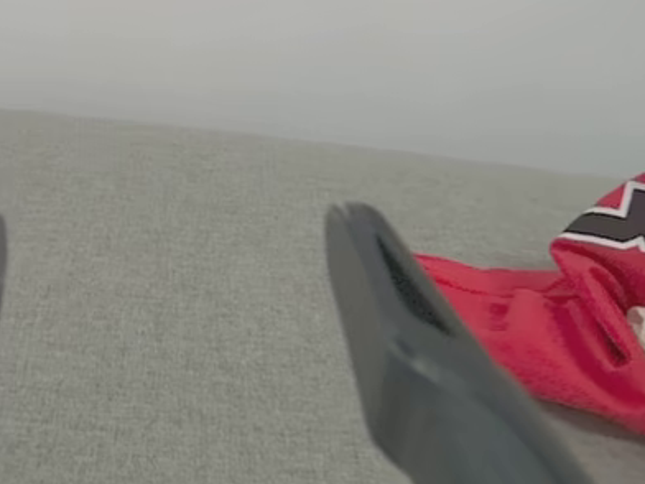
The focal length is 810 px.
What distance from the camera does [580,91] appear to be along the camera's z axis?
27.23 inches

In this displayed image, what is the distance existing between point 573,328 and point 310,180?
6.52 inches

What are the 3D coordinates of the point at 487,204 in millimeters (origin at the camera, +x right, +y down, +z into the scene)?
(88, -21, 468)

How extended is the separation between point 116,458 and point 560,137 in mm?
528

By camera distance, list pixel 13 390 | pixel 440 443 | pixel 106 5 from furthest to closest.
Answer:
pixel 106 5, pixel 13 390, pixel 440 443

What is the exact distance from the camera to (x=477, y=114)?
69.2 centimetres

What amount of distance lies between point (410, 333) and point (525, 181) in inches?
16.83

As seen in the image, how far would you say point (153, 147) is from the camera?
47.1 centimetres

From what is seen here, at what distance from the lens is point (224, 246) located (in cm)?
40.1

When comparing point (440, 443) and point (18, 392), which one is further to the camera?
point (18, 392)

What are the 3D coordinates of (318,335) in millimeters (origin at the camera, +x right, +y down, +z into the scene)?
(-4, 39, 361)

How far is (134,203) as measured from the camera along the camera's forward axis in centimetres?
42.0

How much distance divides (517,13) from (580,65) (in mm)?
72

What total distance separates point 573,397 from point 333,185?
17.3 cm

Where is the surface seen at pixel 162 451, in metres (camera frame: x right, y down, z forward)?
(-0.059, 0.075, 0.301)

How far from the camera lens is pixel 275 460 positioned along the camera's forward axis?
0.307m

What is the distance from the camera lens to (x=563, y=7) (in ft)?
2.114

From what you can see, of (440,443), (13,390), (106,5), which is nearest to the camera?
(440,443)

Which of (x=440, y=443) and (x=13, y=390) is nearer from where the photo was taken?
(x=440, y=443)

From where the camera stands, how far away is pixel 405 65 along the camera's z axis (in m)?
0.655

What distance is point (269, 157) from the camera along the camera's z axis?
0.480m

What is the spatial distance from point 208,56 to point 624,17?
0.324 meters
